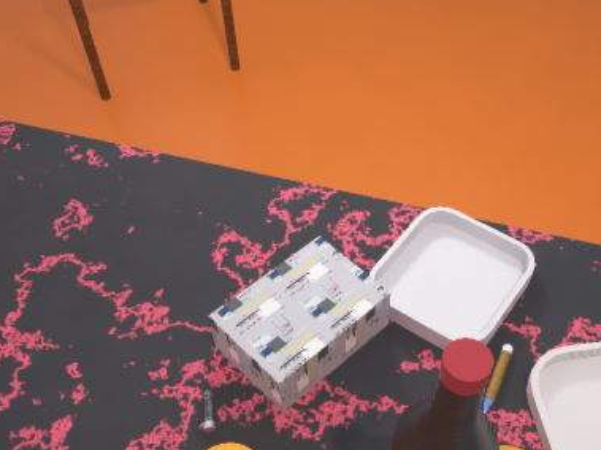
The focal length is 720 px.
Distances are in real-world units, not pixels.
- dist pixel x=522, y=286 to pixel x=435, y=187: 106cm
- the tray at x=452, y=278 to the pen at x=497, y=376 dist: 14cm
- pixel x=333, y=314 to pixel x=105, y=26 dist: 189cm
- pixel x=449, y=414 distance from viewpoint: 43cm
